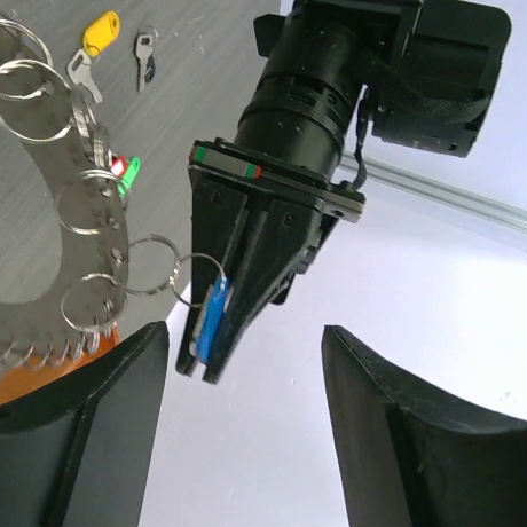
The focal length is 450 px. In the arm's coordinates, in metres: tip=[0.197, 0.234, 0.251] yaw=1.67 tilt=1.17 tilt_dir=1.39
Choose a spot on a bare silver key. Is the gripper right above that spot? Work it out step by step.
Bare silver key: at (143, 57)
Spot straight below the gripper: left of the image
Gap right in the image ≈ 0.257 m
Gap up in the image ≈ -0.152 m
Image right, in the arm's axes = (cos(yaw), sin(yaw)) = (cos(1.67), sin(1.67)) = (-0.099, 0.995)
Image up, in the arm's axes = (-sin(yaw), cos(yaw)) = (-0.995, -0.099)
Move = gap right × image right + gap up × image up = 0.257 × (-0.099, 0.995) + (-0.152) × (-0.995, -0.099) = (0.126, 0.271) m
Goal = tip + move = (0.197, 0.234) + (0.126, 0.271) = (0.323, 0.505) m
Distance to move = √(0.126² + 0.271²) = 0.299 m
Lined up (within 0.02 m)? 0.299 ≥ 0.02, so no
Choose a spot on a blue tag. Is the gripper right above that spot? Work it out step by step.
Blue tag: at (213, 320)
Spot straight below the gripper: left of the image
Gap right in the image ≈ 0.006 m
Gap up in the image ≈ -0.021 m
Image right, in the arm's axes = (cos(yaw), sin(yaw)) = (cos(1.67), sin(1.67)) = (-0.099, 0.995)
Image up, in the arm's axes = (-sin(yaw), cos(yaw)) = (-0.995, -0.099)
Move = gap right × image right + gap up × image up = 0.006 × (-0.099, 0.995) + (-0.021) × (-0.995, -0.099) = (0.020, 0.008) m
Goal = tip + move = (0.197, 0.234) + (0.020, 0.008) = (0.217, 0.242) m
Distance to move = √(0.020² + 0.008²) = 0.022 m
Lined up (within 0.02 m)? 0.022 ≥ 0.02, so no
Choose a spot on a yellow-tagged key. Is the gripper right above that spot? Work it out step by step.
Yellow-tagged key: at (100, 30)
Spot straight below the gripper: left of the image
Gap right in the image ≈ 0.215 m
Gap up in the image ≈ -0.097 m
Image right, in the arm's axes = (cos(yaw), sin(yaw)) = (cos(1.67), sin(1.67)) = (-0.099, 0.995)
Image up, in the arm's axes = (-sin(yaw), cos(yaw)) = (-0.995, -0.099)
Move = gap right × image right + gap up × image up = 0.215 × (-0.099, 0.995) + (-0.097) × (-0.995, -0.099) = (0.075, 0.224) m
Goal = tip + move = (0.197, 0.234) + (0.075, 0.224) = (0.272, 0.458) m
Distance to move = √(0.075² + 0.224²) = 0.236 m
Lined up (within 0.02 m)? 0.236 ≥ 0.02, so no
